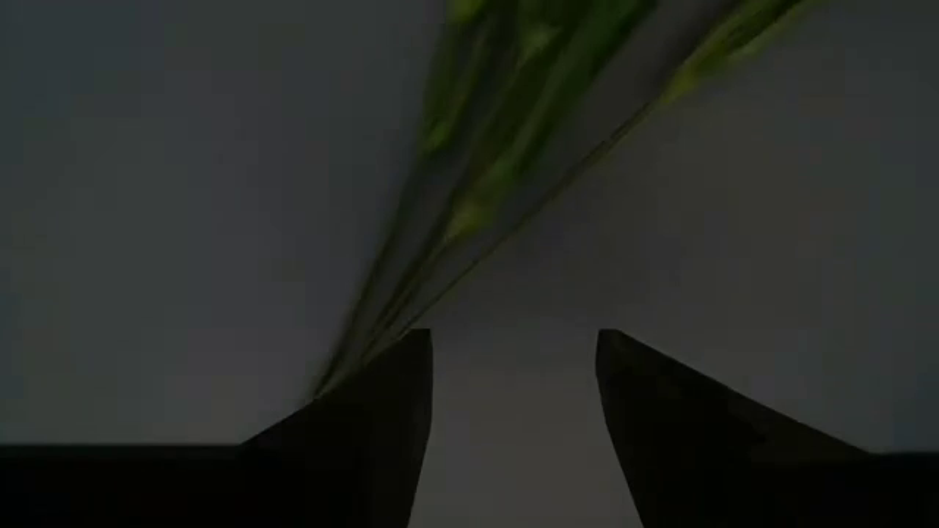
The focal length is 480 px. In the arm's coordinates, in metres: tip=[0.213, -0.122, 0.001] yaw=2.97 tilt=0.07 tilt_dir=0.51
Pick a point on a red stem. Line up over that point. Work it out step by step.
Red stem: pixel (484, 175)
Going straight down, the gripper lands at: (518, 318)
Offset right in the picture ≈ -0.008 m
Offset up in the picture ≈ 0.036 m
Picture right, in the arm's axes = (cos(yaw), sin(yaw)) = (cos(2.97), sin(2.97)) = (-0.985, 0.171)
Picture up, in the arm's axes = (-sin(yaw), cos(yaw)) = (-0.171, -0.985)
Move = offset right · picture right + offset up · picture up = -0.008 · (-0.985, 0.171) + 0.036 · (-0.171, -0.985) = (0.002, -0.037) m
Target = tip + move = (0.213, -0.122) + (0.002, -0.037) = (0.215, -0.159) m
Distance to move = √(0.002² + (-0.037)²) = 0.037 m
Lined up before moving (within 0.02 m)? 0.037 ≥ 0.02, so no
